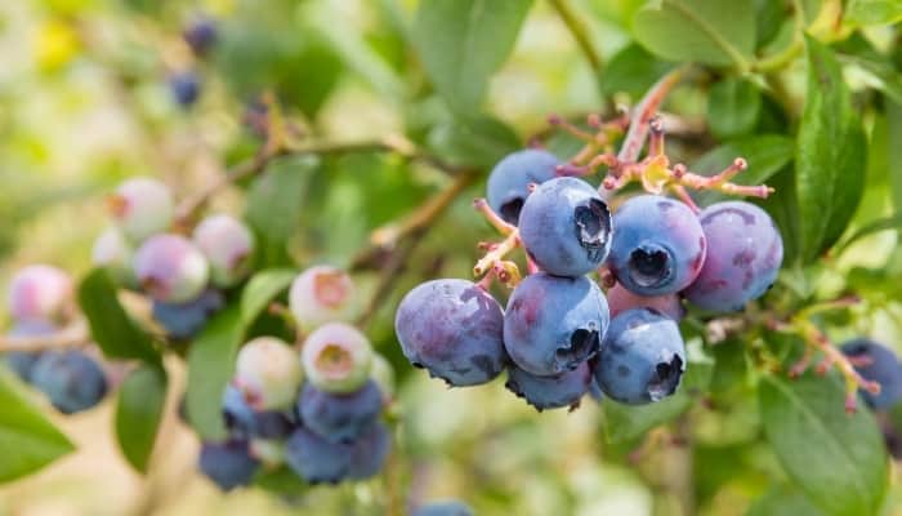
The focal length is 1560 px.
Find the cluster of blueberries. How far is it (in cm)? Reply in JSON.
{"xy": [572, 305], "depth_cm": 20.2}
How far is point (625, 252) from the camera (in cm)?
21.2
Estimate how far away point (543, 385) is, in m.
0.215
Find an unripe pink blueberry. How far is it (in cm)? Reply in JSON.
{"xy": [643, 302], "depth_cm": 21.9}
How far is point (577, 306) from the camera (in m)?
0.202
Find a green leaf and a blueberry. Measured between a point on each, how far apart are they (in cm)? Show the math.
Green leaf: at (826, 155), depth ≈ 25.1 cm
Blueberry: at (736, 257), depth ≈ 21.8 cm
Offset across the image ≈ 2.6 cm
Depth offset = 25.1 - 21.8 = 3.3 cm
Total distance = √(offset across the image² + depth offset²) = √(2.6² + 3.3²) = 4.2 cm
